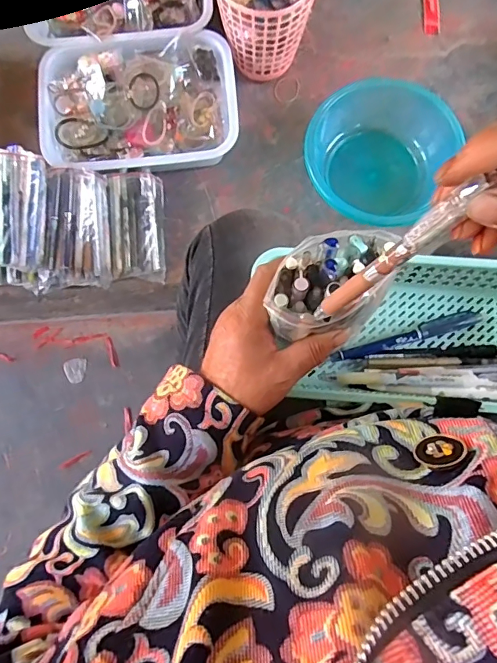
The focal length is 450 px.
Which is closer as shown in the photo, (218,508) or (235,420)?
(218,508)

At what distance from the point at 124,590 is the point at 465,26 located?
972mm

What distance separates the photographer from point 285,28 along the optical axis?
2.088 feet

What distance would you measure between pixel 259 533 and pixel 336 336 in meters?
0.152

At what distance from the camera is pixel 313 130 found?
652 mm

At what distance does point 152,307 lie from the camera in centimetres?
85.2

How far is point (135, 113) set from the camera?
66.9 cm

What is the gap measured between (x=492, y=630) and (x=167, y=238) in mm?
655

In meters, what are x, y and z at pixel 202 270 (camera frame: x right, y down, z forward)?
(-0.048, -0.063, 0.467)

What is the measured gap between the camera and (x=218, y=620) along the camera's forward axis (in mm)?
170

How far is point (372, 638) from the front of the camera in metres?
0.122

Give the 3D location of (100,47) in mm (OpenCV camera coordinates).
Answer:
(-221, -424, 678)

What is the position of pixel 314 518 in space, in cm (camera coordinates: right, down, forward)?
(2.9, 8.3, 19.8)

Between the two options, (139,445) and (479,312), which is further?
(479,312)

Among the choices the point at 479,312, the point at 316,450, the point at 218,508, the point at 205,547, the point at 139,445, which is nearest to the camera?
the point at 205,547

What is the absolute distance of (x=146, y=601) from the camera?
18.6 centimetres

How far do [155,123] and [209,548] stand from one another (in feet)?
2.093

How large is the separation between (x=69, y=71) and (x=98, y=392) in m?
0.534

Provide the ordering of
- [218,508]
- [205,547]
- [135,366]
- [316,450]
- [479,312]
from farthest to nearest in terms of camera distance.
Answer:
[135,366], [479,312], [316,450], [218,508], [205,547]

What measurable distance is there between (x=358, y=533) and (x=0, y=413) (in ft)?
2.730

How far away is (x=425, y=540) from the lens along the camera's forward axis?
188mm

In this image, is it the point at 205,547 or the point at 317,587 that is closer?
the point at 317,587

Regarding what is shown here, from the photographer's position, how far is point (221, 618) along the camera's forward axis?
17.1cm
